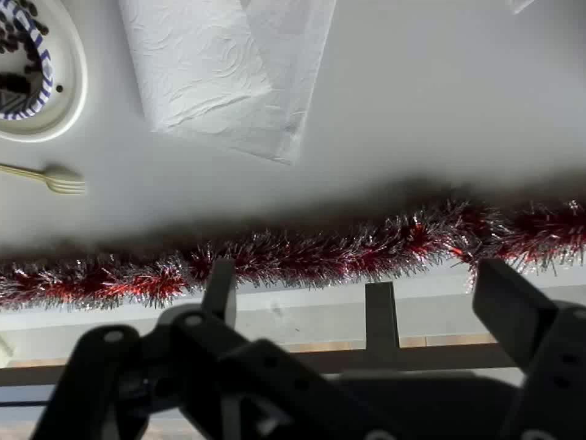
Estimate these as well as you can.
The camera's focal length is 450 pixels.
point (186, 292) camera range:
67.6 centimeters
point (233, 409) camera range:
9.6 centimeters
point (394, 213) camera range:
58.9 centimeters
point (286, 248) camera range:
60.2 centimeters
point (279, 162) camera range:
56.7 centimeters
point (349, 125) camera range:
53.0 centimeters
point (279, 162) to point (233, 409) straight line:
48.4 centimeters
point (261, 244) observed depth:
61.0 centimeters
